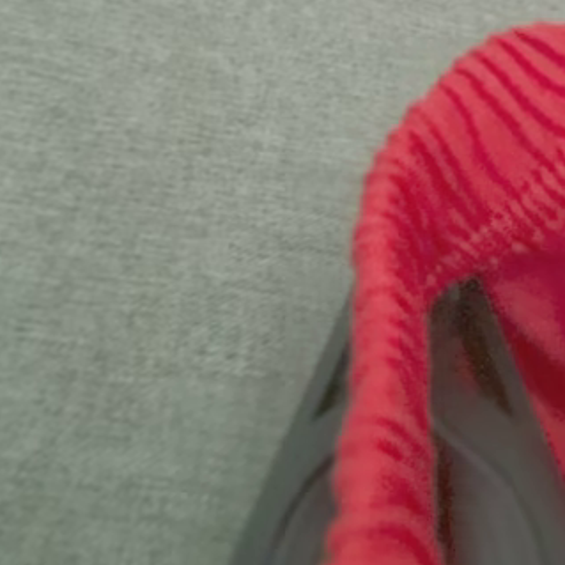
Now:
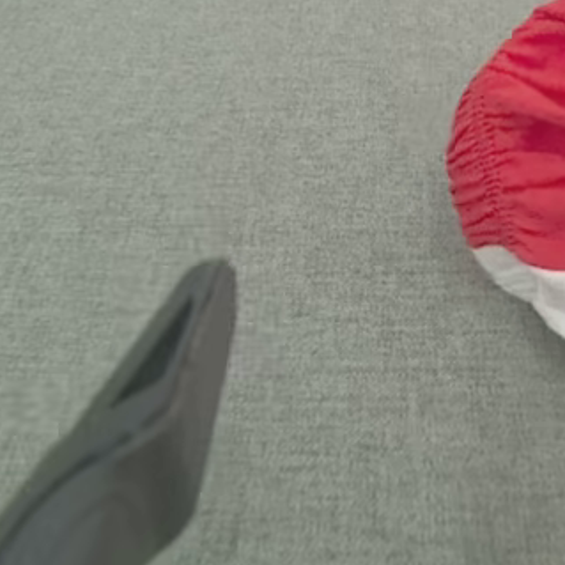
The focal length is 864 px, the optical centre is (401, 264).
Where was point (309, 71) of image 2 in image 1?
out of view
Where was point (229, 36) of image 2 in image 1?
out of view
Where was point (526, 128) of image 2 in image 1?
moved
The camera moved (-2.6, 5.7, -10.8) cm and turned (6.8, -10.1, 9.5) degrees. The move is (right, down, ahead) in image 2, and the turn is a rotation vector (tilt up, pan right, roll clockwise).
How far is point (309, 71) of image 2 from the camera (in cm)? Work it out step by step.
Same point in image 1: out of view, so can't triangulate
Estimated depth ≈ 27.4 cm
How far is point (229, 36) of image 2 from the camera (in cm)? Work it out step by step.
Same point in image 1: out of view, so can't triangulate
Estimated depth ≈ 29.5 cm
